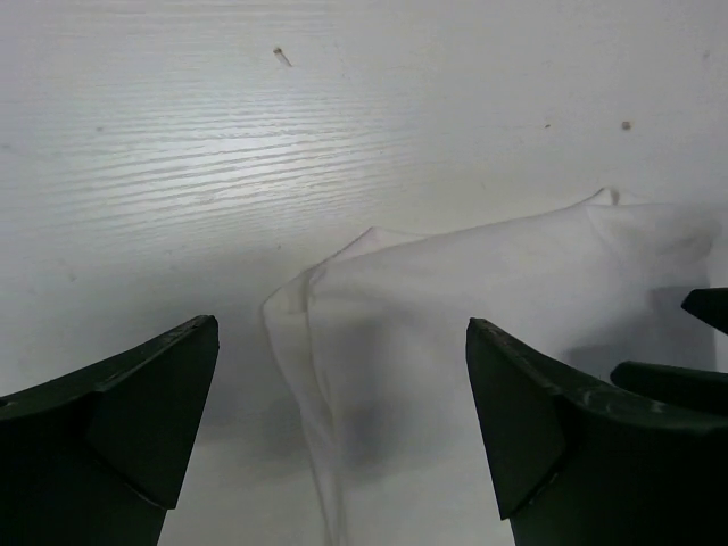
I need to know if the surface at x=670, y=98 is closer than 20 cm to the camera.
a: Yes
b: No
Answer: b
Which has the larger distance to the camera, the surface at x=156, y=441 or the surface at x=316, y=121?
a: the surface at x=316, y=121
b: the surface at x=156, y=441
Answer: a
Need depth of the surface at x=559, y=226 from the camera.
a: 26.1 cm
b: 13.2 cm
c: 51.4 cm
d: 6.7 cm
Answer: a
